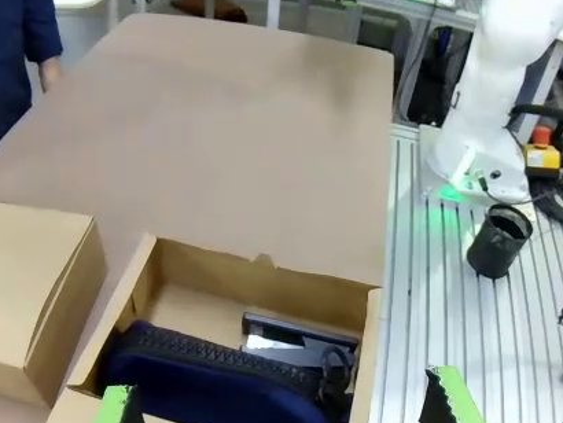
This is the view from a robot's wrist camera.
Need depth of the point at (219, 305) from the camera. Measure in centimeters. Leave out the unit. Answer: 53.1
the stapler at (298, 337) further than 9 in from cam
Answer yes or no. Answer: Yes
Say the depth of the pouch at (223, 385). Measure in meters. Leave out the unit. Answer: 0.371
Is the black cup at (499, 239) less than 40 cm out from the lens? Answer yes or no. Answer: No
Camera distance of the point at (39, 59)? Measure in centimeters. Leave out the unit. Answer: 85.2
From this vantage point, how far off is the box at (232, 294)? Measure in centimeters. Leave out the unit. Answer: 53.1
